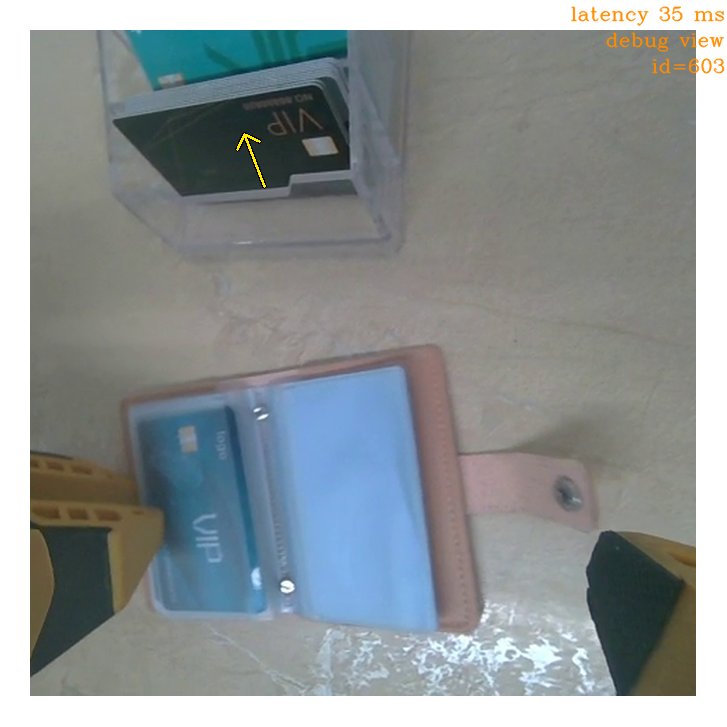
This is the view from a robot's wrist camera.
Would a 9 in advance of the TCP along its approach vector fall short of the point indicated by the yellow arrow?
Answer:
no
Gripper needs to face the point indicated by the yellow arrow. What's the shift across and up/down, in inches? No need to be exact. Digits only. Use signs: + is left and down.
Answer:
[1, -2]
